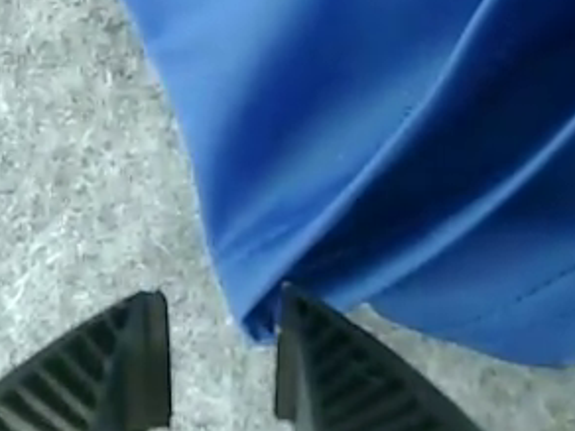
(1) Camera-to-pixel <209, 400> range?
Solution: 179mm
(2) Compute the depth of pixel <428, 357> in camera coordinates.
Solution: 175mm
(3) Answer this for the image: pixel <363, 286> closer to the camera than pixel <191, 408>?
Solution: Yes
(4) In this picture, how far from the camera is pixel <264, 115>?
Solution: 145mm
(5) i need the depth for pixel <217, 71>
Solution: 144mm
